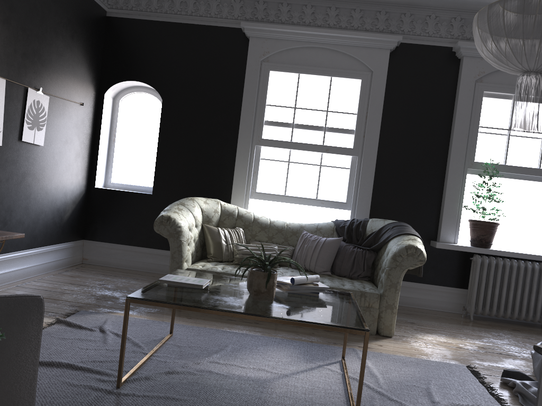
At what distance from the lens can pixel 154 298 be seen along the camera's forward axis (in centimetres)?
283

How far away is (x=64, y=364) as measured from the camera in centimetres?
303

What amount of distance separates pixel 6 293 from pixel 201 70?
12.1 feet

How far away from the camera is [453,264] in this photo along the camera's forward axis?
20.4ft

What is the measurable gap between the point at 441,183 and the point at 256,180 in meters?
2.45

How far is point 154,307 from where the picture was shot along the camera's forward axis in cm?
474

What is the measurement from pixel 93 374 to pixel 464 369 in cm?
292

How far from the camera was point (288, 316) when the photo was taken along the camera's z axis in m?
2.76

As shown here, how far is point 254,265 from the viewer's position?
3073 mm

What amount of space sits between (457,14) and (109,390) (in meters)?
5.90

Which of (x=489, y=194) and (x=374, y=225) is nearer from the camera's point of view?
(x=374, y=225)

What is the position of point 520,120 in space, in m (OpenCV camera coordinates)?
(1.58, -0.59, 2.98)

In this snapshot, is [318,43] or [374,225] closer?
[374,225]

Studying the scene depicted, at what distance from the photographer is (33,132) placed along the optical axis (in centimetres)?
514

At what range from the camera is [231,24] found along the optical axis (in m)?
6.37

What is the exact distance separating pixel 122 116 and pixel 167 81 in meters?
0.95

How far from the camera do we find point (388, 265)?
4.67 m

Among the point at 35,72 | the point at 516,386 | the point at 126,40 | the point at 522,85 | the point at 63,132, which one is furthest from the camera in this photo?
the point at 126,40

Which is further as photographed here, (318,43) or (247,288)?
(318,43)

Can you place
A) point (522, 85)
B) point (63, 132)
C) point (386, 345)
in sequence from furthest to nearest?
point (63, 132) > point (386, 345) > point (522, 85)

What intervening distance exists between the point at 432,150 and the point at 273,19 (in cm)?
275

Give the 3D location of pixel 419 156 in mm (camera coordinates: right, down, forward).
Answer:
(1971, -737, 6208)

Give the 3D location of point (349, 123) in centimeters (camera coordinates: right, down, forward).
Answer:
(103, -117, 619)
